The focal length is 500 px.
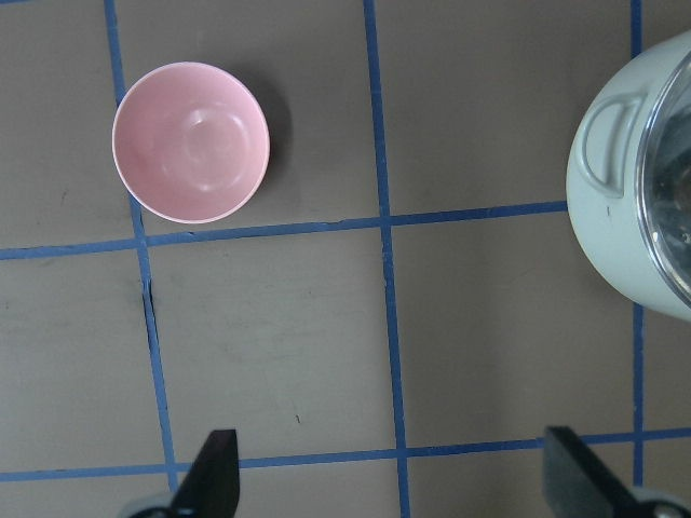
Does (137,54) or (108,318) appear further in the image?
(108,318)

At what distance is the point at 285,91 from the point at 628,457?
19.65 inches

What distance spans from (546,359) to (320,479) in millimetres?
262

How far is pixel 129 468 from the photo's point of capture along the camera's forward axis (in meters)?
0.524

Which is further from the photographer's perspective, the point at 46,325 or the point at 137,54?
the point at 46,325

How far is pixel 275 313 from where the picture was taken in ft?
1.635

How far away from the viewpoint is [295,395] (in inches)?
20.02

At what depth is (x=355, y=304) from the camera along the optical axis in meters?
0.495

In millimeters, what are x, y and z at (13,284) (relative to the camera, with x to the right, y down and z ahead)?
(-340, 27, 503)

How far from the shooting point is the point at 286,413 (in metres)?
0.511

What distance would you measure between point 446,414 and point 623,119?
31.4 cm

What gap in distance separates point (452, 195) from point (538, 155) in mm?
88

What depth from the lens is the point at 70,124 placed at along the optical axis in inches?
18.95

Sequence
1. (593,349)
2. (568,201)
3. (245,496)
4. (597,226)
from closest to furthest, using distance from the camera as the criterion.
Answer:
(597,226)
(568,201)
(593,349)
(245,496)

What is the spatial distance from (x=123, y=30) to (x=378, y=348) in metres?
0.390

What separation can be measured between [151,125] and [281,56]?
135 mm

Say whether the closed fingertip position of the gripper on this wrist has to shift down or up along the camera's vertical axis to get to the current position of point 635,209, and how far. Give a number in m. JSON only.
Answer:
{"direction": "up", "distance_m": 0.093}

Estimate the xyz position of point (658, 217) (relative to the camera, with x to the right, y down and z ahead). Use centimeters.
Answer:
(22.0, -2.9, 35.6)

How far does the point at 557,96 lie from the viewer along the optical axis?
1.522ft

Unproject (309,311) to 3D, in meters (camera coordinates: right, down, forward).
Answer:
(-0.041, 0.053, 0.497)

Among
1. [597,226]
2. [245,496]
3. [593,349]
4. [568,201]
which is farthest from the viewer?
[245,496]

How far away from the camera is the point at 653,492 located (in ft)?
1.645

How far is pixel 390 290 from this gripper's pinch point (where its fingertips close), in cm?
33.4

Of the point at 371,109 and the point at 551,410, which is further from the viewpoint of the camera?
the point at 551,410

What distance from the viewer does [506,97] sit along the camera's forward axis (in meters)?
0.465

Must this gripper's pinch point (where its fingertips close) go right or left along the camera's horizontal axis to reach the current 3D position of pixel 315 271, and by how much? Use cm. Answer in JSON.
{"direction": "left", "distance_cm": 4.6}

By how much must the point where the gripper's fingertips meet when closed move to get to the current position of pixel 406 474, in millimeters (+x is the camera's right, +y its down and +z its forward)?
(46, 165, 355)
